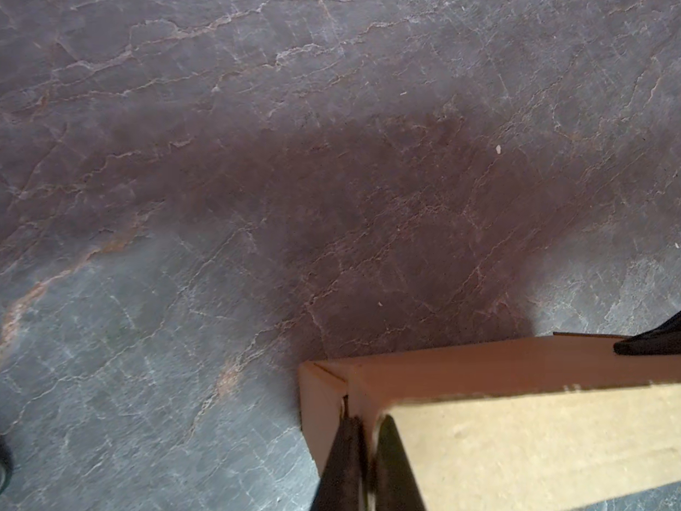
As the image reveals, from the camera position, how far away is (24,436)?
0.678 feet

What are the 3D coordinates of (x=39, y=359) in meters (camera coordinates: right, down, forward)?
(-0.158, 0.050, 0.211)

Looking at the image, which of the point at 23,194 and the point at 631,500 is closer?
the point at 23,194

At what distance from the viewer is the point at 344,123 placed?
0.902ft

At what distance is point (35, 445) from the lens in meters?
0.208

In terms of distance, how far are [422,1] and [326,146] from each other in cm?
16.4

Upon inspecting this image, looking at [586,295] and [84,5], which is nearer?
[84,5]

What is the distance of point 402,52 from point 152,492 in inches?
12.95

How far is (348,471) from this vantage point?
3.04 inches

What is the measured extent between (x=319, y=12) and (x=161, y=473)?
0.307 m

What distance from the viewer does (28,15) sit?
0.743 feet

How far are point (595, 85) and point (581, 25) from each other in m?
0.066

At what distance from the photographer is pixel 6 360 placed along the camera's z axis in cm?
20.8

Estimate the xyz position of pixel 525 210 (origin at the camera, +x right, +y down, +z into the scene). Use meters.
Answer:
(0.165, -0.038, 0.313)

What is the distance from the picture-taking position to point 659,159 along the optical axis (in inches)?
14.72

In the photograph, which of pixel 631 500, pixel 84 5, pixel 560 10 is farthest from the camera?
pixel 560 10

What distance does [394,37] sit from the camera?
296 mm

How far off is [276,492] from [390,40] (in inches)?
12.49

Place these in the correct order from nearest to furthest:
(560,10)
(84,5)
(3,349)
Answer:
(3,349)
(84,5)
(560,10)

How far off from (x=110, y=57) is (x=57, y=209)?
0.313 ft

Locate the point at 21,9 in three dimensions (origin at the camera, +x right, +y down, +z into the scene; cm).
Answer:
(-19.1, -13.9, 22.6)

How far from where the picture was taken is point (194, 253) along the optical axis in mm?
237

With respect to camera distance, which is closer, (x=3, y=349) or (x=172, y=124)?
(x=3, y=349)
